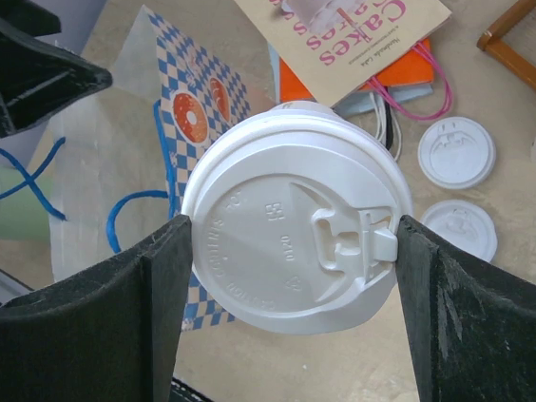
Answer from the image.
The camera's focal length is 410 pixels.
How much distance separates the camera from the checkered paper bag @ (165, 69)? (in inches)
13.8
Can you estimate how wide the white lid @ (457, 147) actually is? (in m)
0.089
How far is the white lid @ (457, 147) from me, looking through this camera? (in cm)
50.1
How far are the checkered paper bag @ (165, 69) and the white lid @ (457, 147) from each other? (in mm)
346
